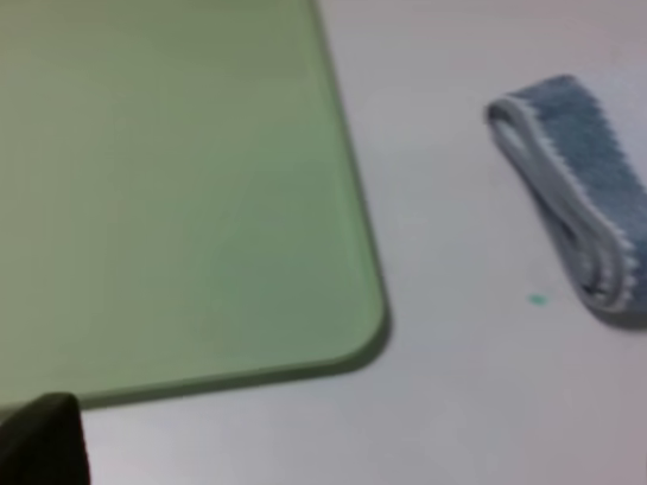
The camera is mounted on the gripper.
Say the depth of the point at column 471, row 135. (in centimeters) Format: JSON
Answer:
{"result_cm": 48}
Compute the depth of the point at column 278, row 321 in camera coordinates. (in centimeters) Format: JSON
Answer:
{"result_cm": 40}
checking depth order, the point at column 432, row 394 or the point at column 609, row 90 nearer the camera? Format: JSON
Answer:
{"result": "point at column 432, row 394"}
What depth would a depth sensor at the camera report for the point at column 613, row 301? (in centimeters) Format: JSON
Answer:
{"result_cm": 38}
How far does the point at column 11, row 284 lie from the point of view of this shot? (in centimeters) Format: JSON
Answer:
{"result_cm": 42}
